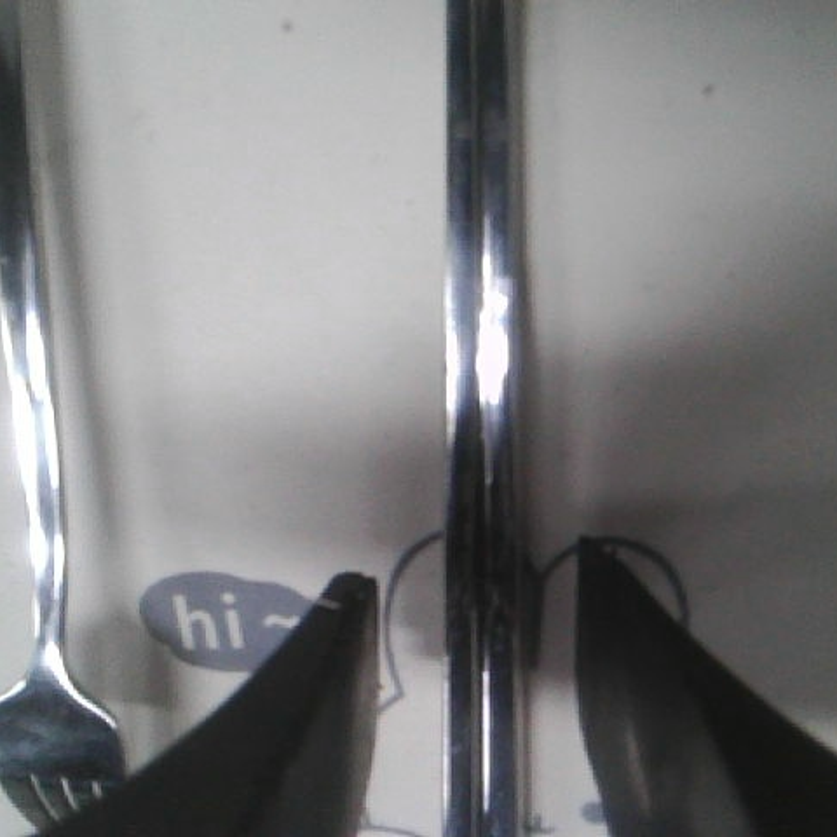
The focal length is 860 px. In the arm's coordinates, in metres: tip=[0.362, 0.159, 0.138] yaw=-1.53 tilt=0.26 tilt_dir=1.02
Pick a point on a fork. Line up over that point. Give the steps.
Fork: pixel (54, 745)
Where the gripper would land: (506, 589)
Error right in the image ≈ -0.069 m
Error up in the image ≈ -0.024 m
Image right, in the arm's axes = (cos(yaw), sin(yaw)) = (cos(-1.53), sin(-1.53)) = (0.041, -0.999)
Image up, in the arm's axes = (-sin(yaw), cos(yaw)) = (0.999, 0.041)
Move = error right × image right + error up × image up = -0.069 × (0.041, -0.999) + (-0.024) × (0.999, 0.041) = (-0.027, 0.068) m
Target = tip + move = (0.362, 0.159) + (-0.027, 0.068) = (0.335, 0.227) m
Distance to move = √((-0.027)² + 0.068²) = 0.073 m
Lined up before moving (within 0.02 m)? 0.073 ≥ 0.02, so no
